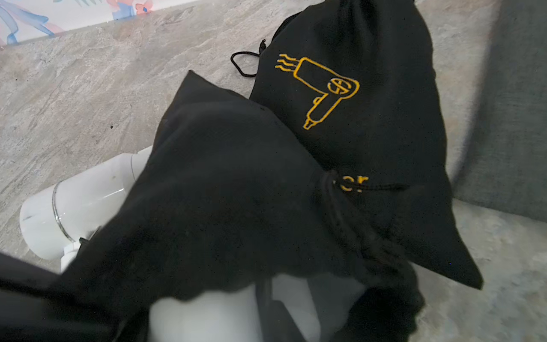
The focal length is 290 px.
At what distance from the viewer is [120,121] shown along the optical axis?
38.2cm

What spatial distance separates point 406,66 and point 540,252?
16.0 cm

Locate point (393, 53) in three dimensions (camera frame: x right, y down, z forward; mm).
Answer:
(92, -88, 249)

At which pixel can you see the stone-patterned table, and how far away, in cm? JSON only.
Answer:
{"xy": [35, 103], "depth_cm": 43.0}

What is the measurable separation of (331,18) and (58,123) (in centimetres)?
41.6

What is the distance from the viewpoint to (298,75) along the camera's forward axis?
25.9cm

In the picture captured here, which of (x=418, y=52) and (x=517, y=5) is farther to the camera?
(x=517, y=5)

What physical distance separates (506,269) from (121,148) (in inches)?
15.71

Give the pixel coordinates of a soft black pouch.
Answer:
(221, 198)

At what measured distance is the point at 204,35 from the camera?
0.443 meters

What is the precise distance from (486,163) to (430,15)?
0.665ft

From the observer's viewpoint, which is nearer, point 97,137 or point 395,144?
point 395,144

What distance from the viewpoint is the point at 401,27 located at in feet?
0.851

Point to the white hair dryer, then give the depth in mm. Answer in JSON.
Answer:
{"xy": [83, 201], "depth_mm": 199}

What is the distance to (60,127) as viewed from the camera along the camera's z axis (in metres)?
0.394

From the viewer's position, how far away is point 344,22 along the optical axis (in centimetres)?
27.4

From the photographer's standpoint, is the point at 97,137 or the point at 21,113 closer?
the point at 97,137

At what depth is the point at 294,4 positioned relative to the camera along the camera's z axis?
0.445 meters

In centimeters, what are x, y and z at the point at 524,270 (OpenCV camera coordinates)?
(17.6, 6.6, 25.7)

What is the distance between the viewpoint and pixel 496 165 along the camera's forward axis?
0.282 meters
